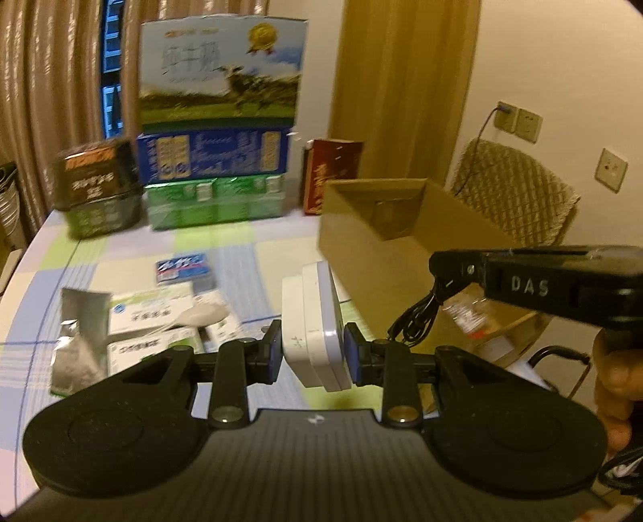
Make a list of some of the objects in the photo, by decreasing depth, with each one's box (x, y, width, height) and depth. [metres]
woven chair: [451, 140, 129, 107], 0.715 m
blue box: [137, 128, 152, 57], 0.448 m
black plastic container: [53, 139, 90, 100], 0.420 m
small blue box: [156, 253, 55, 32], 0.400 m
brown cardboard box: [319, 179, 228, 186], 0.325 m
silver foil pouch: [50, 288, 61, 109], 0.233 m

